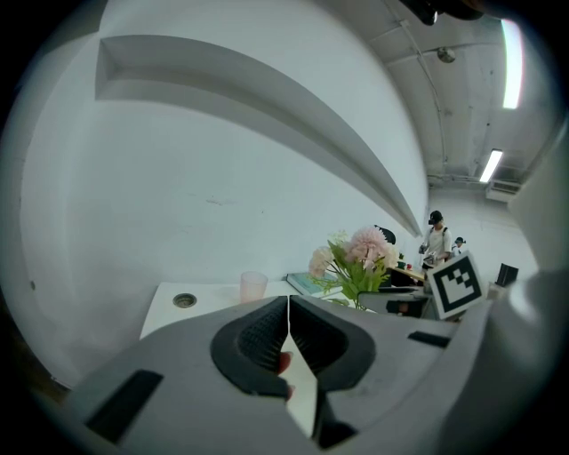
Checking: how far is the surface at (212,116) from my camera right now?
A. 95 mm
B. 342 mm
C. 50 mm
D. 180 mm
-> B.
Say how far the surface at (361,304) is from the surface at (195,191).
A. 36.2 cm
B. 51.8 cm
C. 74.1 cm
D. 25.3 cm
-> B.
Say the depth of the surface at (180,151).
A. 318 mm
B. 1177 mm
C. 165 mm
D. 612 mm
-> A.
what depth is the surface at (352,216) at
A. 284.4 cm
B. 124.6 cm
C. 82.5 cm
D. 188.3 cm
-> C.
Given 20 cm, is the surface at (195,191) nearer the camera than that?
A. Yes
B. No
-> B.
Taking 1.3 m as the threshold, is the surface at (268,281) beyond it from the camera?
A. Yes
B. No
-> B.
